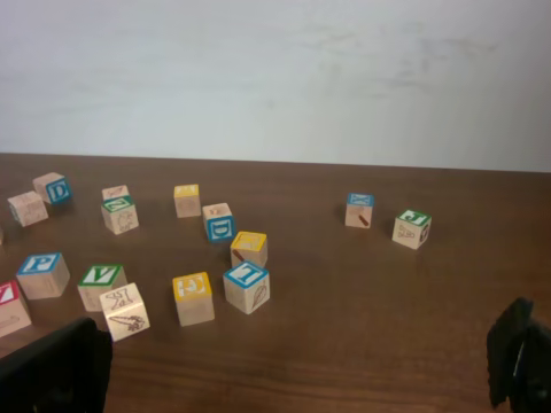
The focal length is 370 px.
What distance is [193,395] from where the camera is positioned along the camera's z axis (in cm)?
26.9

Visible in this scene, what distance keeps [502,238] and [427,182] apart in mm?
153

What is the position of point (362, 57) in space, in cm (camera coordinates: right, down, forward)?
(12.8, -22.0, 54.7)

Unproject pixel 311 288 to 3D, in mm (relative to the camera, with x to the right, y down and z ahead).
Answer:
(36, 80, 365)

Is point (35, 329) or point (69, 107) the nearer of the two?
point (35, 329)

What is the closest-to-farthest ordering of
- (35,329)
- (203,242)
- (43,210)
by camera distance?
(35,329) < (203,242) < (43,210)

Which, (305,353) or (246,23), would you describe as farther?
(246,23)

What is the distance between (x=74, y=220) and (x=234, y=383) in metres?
0.33

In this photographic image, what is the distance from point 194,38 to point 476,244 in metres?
0.48

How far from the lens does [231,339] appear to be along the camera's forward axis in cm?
31.3

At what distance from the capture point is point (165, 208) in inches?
19.93

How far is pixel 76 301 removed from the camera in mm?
354

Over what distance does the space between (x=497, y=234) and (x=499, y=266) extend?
0.218 feet

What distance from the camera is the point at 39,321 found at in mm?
332

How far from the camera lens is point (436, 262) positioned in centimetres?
39.8

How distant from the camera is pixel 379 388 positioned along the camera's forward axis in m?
0.27

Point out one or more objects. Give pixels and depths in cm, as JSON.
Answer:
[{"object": "white wall", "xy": [261, 69], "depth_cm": 57.1}]

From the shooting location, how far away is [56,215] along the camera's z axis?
19.44 inches
